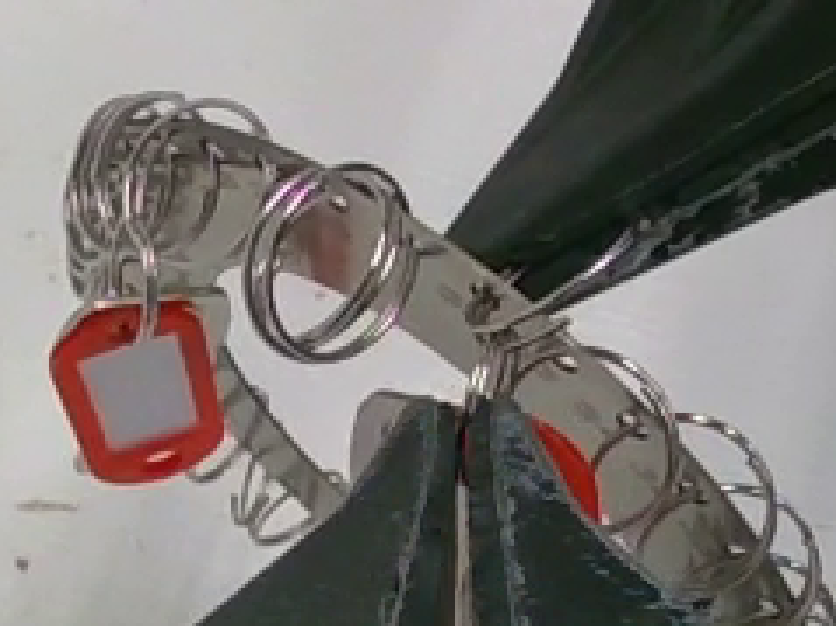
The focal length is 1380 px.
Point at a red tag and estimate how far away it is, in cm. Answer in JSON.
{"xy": [145, 417], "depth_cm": 18.8}
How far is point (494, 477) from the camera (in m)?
0.116
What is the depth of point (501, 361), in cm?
16.1
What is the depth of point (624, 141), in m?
0.153
